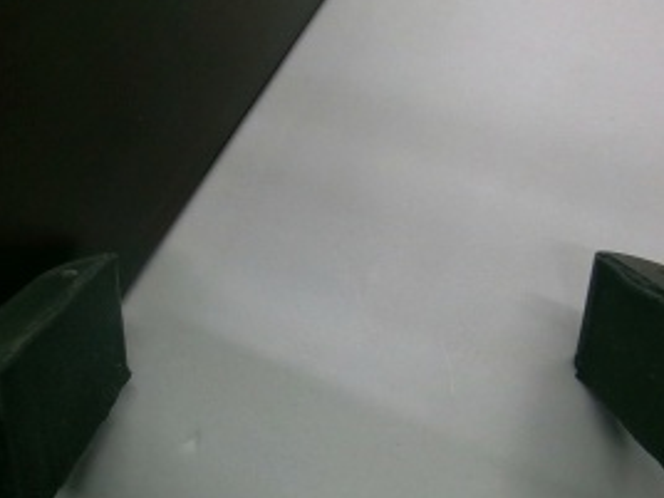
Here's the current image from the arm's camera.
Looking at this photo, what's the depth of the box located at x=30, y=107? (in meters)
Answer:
Depth: 0.069 meters.
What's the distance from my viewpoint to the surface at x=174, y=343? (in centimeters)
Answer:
Depth: 10.5 centimeters.
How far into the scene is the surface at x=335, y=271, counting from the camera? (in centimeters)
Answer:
11.1 centimeters or so.
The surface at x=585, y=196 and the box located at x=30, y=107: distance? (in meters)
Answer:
Around 0.105 meters, point to point.
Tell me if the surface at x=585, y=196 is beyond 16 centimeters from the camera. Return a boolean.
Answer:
false
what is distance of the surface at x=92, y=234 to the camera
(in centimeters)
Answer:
I'd say 9.0 centimeters.
